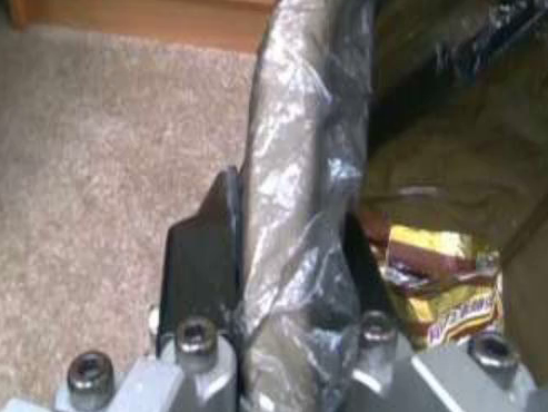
Q1. Which is closest to the camera between the surface at column 69, row 59 and the dark bag at column 341, row 7?
(A) the dark bag at column 341, row 7
(B) the surface at column 69, row 59
A1. A

Q2. How far is the surface at column 470, row 219 from me, looking through this camera?
(A) 10 in
(B) 16 in
(C) 27 in
A2. A

Q3. i need the depth for the surface at column 73, row 241
(A) 29 in
(B) 45 in
(C) 12 in
(D) 18 in
A3. D

Q4. Next: the surface at column 537, row 169 or the surface at column 219, row 29, which is closer to the camera?
(A) the surface at column 219, row 29
(B) the surface at column 537, row 169
A4. B

Q5. What is the true 3D distance from the surface at column 542, row 98 to the dark bag at column 341, row 7?
(A) 3 in
(B) 5 in
A5. B

Q6. At what distance from the camera does the surface at column 82, row 94 appear?
(A) 12 in
(B) 40 in
(C) 7 in
(D) 22 in
A6. D

Q7. From the camera, how far is the surface at column 542, row 98?
(A) 3 in
(B) 9 in
(C) 15 in
(D) 5 in
A7. B

